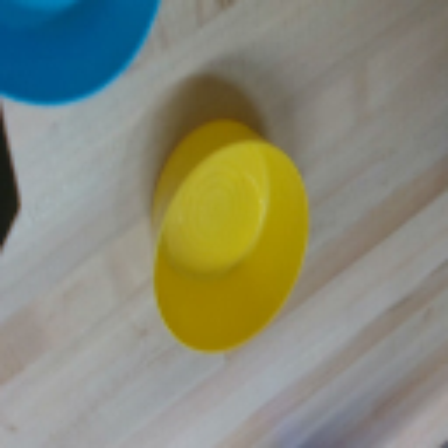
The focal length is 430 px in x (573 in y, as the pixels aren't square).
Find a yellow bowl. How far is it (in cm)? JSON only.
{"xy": [232, 208], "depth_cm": 31.8}
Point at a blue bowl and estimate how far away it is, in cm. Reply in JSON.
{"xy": [50, 50], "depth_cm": 22.1}
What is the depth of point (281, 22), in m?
0.283
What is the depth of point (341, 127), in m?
0.339
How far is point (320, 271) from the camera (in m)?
0.396
